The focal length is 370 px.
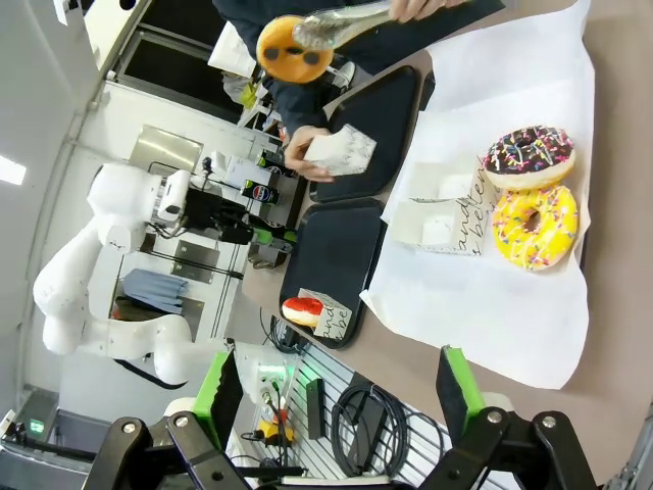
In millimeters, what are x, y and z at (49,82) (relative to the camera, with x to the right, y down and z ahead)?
(-2588, -1585, 2471)

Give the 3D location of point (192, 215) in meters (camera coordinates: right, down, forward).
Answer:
(-0.238, -0.064, 0.621)

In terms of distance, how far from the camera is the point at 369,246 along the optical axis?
60.4 cm

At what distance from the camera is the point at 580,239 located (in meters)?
0.262

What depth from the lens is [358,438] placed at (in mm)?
697

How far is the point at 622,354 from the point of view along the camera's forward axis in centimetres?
22.3

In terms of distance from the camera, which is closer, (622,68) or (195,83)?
(622,68)

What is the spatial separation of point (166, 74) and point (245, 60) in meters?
2.013

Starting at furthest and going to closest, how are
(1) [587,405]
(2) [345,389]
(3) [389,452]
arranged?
(2) [345,389] → (3) [389,452] → (1) [587,405]

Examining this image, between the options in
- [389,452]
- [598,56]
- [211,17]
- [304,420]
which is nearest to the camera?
[598,56]

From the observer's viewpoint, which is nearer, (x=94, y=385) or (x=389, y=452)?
(x=389, y=452)

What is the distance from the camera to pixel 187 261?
4.252 meters

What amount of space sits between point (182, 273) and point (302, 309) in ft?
13.219

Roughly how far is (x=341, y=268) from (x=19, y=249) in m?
3.898

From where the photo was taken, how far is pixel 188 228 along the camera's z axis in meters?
0.636

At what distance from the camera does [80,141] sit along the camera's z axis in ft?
11.742

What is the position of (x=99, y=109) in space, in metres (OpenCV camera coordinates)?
(-2.760, -1.727, 3.647)

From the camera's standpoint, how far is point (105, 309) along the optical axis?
3827mm

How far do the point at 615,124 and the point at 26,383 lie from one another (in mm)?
5373

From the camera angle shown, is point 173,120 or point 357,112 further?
point 173,120

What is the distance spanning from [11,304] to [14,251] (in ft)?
1.966

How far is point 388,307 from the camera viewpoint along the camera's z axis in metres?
0.469

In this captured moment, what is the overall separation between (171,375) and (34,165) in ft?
11.057
